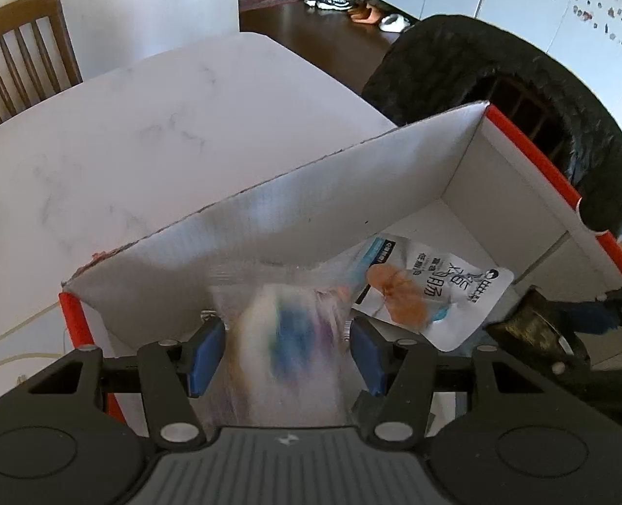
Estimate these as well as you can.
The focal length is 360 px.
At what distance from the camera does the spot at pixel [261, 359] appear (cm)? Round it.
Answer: I'd say 12 centimetres.
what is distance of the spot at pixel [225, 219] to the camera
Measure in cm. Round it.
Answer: It's roughly 16 centimetres from the lens.
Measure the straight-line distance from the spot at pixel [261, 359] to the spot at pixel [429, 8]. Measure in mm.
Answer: I get 2124 millimetres.
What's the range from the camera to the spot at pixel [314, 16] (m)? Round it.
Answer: Roughly 1.99 metres.
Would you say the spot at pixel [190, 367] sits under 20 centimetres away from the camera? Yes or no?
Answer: yes
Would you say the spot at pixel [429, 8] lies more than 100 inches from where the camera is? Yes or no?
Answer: no
